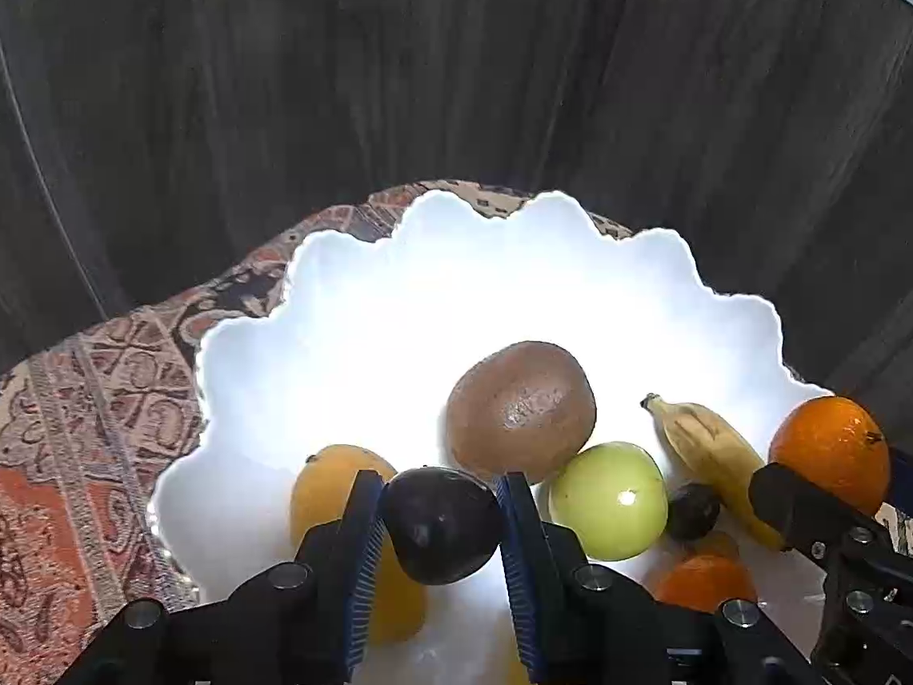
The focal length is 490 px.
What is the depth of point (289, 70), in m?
0.26
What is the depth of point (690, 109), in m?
0.33
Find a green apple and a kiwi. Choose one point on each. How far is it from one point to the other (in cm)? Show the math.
Green apple: pixel (607, 494), depth ≈ 16.6 cm
Kiwi: pixel (523, 410), depth ≈ 18.1 cm
Gap in the image plane ≈ 4.2 cm
Depth gap = 18.1 − 16.6 = 1.5 cm
Total distance = √(gap in the image plane² + depth gap²) = √(4.2² + 1.5²) = 4.5 cm
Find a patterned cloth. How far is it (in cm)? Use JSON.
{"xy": [56, 425], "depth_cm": 20.0}
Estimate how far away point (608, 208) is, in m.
0.45
